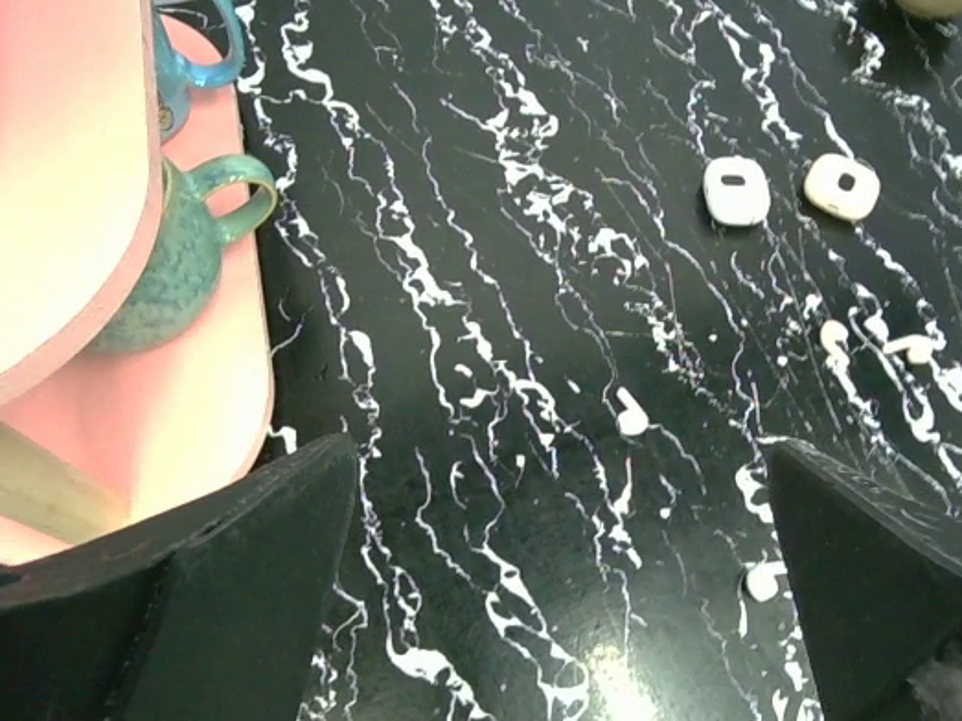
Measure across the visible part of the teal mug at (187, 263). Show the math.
True size ≈ 10.8 cm
Endpoints: (155, 345), (230, 155)
Size in pixels = √((230 - 155)² + (345 - 155)²) = 204 px
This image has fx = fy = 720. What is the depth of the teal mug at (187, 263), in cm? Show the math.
Distance from the camera = focal length × true size / size in pixels = 720 × 10.8 / 204 = 38.1 cm
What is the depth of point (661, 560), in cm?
41.0
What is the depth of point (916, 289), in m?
0.521
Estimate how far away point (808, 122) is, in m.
0.582
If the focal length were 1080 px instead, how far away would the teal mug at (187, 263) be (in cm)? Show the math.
Distance from the camera = focal length × true size / size in pixels = 1080 × 10.8 / 204 = 57.2 cm
